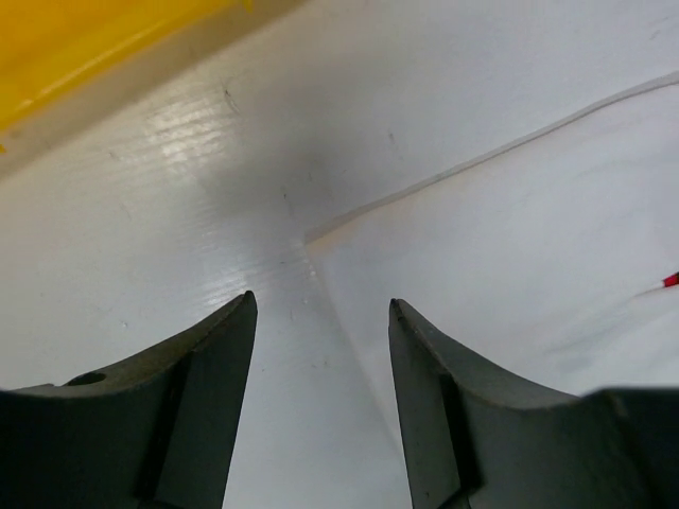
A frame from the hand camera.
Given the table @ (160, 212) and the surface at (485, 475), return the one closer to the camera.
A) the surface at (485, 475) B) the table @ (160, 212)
A

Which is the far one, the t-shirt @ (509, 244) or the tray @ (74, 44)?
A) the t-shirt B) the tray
A

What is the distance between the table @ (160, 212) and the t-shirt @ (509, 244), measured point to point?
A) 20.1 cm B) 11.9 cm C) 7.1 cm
A

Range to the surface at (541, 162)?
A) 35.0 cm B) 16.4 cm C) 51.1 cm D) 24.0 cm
D

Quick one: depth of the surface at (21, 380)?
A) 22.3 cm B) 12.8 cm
A

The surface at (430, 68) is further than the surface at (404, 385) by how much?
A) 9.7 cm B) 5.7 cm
A

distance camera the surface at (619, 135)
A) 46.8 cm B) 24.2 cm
B

